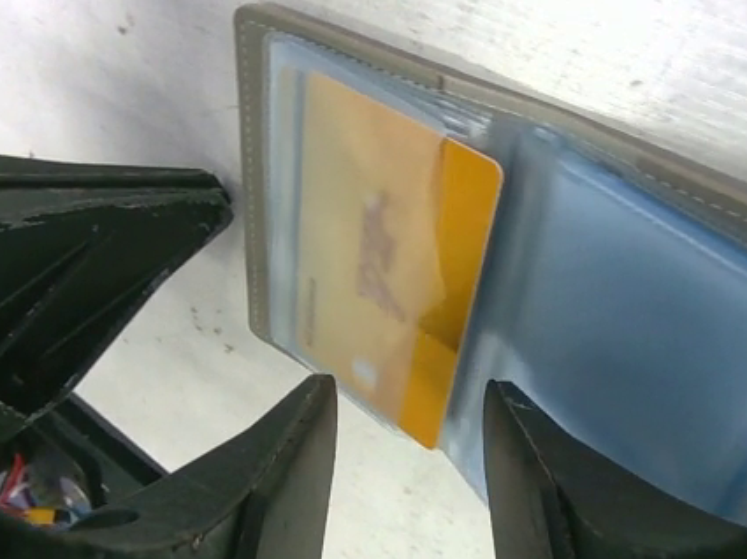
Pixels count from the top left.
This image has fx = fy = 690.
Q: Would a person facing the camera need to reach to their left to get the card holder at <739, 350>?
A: Yes.
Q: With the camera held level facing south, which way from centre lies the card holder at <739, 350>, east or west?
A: West.
